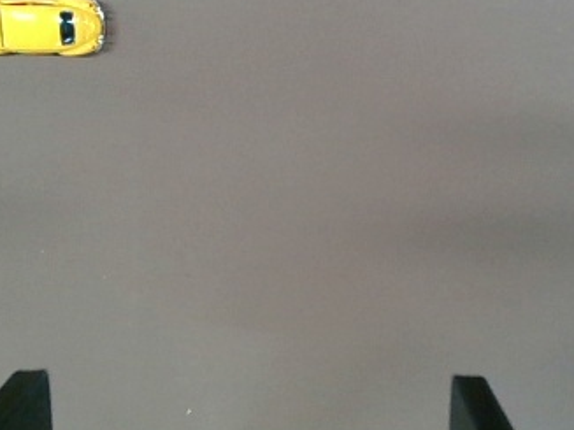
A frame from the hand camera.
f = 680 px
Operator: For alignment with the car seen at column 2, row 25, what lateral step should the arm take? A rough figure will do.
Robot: 8 inches left
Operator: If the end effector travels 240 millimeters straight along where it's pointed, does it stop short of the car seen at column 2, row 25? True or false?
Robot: true
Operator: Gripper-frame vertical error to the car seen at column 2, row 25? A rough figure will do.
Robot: 4 inches up
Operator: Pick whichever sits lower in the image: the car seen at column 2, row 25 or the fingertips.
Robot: the fingertips
